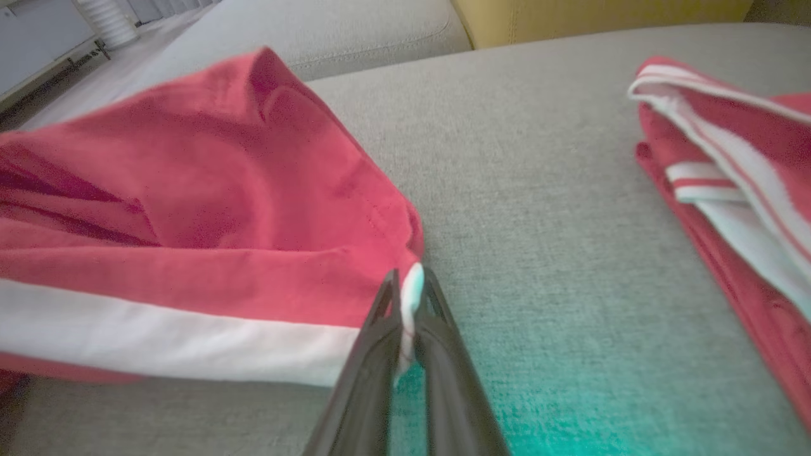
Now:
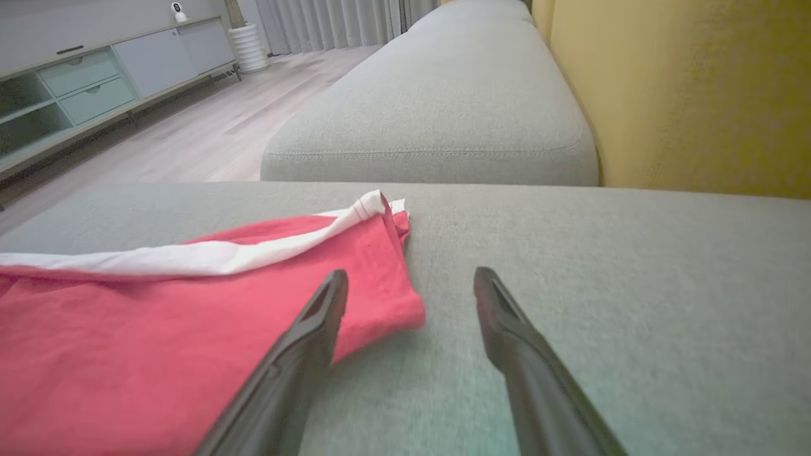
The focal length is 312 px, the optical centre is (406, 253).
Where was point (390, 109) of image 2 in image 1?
[249, 30]
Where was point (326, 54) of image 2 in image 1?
[203, 10]
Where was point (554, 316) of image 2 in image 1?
[372, 142]
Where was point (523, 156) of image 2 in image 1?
[391, 51]
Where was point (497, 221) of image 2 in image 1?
[337, 90]
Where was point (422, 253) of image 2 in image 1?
hidden
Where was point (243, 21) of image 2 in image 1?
out of view
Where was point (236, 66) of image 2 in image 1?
[99, 42]
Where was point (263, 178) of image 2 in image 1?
hidden
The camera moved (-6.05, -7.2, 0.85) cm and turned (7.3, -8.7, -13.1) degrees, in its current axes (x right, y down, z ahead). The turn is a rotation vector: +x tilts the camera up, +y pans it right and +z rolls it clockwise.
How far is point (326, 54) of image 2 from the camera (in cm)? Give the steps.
In image 1: (203, 10)
Lens distortion: too large to triangulate
Depth ~ 313.3 cm
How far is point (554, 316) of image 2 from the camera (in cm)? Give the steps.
In image 1: (372, 142)
Lens distortion: small
With the camera's turn undone = (372, 142) rotated by (-7.3, 8.7, 13.1) degrees = (440, 185)
Shift in y = 185 - 316 = -131 px
Pixels from centre = 185 - 253 = -68 px
Depth = (focal length * move down - pixels from centre * move ahead) / shift = (312 * (-7.2) - (-68) * 0.85) / (-131) = (-2246.4 - (-57.8)) / (-131) = -2188.6 / (-131) = 16.7 cm
